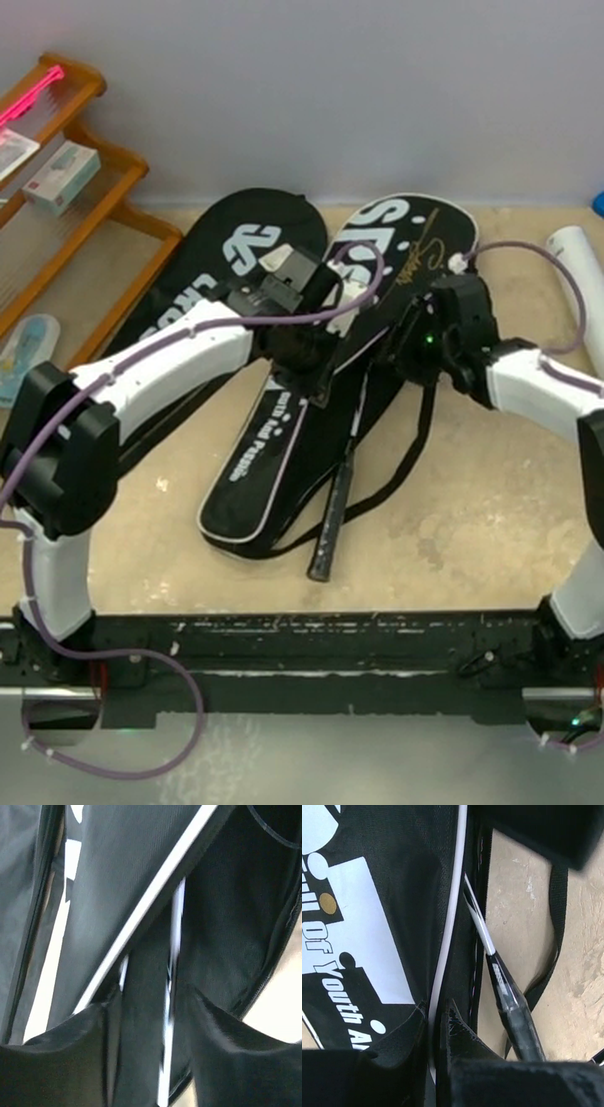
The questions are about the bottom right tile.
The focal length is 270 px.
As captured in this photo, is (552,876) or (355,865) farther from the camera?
(552,876)

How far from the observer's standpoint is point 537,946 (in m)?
0.258

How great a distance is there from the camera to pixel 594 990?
11.64 inches

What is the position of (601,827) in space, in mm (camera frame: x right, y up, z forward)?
(45, 39, 81)

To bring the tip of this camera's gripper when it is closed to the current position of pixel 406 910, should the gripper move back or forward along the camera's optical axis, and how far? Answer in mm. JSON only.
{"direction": "forward", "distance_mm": 50}

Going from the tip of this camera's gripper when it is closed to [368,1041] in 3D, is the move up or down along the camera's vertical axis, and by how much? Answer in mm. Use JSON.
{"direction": "down", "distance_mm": 47}

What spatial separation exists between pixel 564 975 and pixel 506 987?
0.358 feet

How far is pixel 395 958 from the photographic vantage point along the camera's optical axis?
209 mm

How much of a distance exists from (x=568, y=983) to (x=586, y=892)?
94mm

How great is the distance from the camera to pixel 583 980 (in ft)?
0.940

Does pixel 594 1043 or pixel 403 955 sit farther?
pixel 594 1043

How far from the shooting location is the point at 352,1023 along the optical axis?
8.94 inches

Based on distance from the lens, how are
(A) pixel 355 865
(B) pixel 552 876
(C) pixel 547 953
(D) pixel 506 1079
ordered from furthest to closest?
(C) pixel 547 953 → (B) pixel 552 876 → (A) pixel 355 865 → (D) pixel 506 1079

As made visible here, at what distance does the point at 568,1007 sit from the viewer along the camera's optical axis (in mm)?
295

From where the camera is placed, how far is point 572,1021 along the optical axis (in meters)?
0.304

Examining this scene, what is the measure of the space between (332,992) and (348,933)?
51 millimetres

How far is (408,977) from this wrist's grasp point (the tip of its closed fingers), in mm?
71

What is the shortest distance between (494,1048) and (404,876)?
0.199 metres

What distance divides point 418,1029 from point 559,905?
0.659ft

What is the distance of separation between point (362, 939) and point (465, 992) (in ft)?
0.328

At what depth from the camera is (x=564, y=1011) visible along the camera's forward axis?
296 millimetres

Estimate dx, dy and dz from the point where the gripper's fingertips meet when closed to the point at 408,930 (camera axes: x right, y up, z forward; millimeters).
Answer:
(-26, 45, 53)

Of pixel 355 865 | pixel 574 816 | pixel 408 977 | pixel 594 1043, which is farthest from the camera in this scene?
pixel 594 1043

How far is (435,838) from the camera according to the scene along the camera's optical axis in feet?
0.601

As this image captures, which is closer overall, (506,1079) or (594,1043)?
(506,1079)

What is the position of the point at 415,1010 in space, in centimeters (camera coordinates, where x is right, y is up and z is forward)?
(-1.7, -2.5, 12.3)

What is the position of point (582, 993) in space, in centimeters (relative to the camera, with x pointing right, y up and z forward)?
(14.2, -4.1, 29.3)
